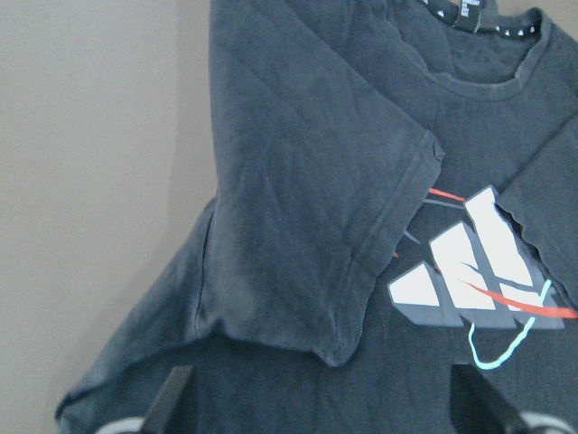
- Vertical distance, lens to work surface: 9.7 inches
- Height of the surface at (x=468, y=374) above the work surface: 5.4 inches
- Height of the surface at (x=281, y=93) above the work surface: 0.7 inches
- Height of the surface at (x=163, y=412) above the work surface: 4.9 inches
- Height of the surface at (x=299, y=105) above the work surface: 0.6 inches
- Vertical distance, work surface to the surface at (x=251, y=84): 0.7 inches
